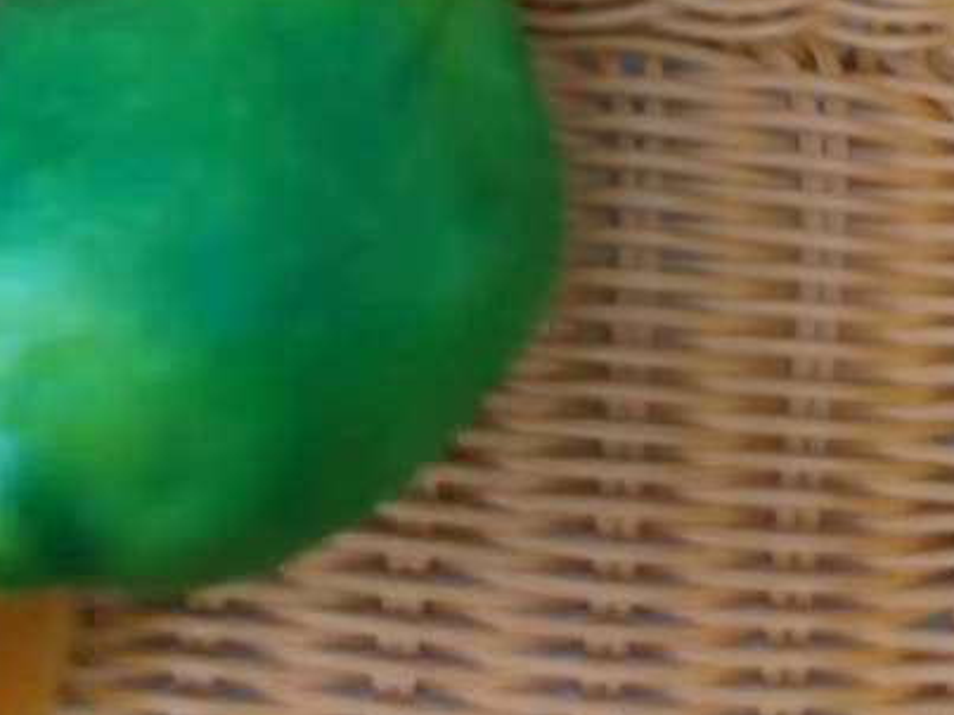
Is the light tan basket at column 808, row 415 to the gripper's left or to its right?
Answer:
It's right for the light tan basket at column 808, row 415.
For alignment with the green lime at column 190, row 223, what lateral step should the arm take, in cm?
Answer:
Maybe 2.9cm left.
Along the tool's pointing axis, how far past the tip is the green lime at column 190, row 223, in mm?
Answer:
That'd be 28mm.
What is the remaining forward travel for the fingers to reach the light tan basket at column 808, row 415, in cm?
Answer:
8.8cm or so.
